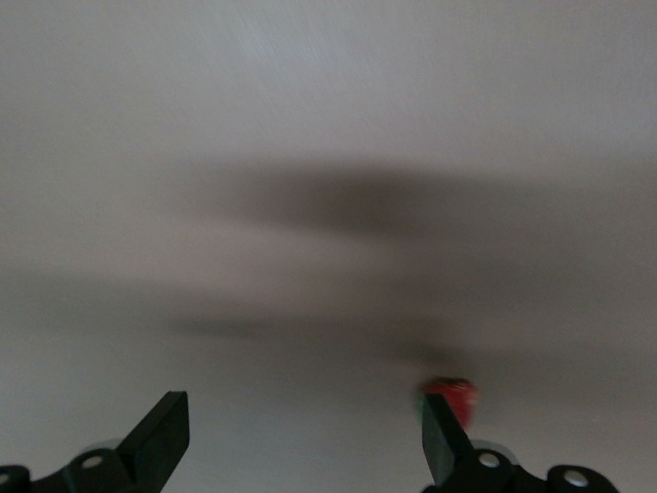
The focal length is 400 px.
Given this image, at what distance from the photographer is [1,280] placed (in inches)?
8.88

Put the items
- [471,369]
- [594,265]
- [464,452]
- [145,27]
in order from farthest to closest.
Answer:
[471,369]
[594,265]
[145,27]
[464,452]

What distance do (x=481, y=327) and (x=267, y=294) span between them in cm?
12.8

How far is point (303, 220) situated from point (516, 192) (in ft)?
0.38

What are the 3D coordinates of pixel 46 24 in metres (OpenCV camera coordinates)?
(-0.133, -0.106, 0.185)

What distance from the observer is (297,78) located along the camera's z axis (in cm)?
19.3

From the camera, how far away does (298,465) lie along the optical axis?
26.9 cm

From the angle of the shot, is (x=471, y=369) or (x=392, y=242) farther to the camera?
(x=471, y=369)

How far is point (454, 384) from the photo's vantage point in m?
0.24

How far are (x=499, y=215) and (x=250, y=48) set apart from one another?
15.2cm

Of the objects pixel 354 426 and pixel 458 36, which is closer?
pixel 458 36

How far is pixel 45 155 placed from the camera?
20.4cm

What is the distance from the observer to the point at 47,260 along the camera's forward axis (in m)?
0.22

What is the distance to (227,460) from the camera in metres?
0.27

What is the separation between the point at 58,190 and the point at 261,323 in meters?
0.13

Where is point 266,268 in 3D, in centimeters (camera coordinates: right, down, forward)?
(-3.7, 1.0, 22.3)

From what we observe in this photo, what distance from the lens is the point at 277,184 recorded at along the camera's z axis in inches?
8.22

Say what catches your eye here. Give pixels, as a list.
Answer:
- loose berry [452,400]
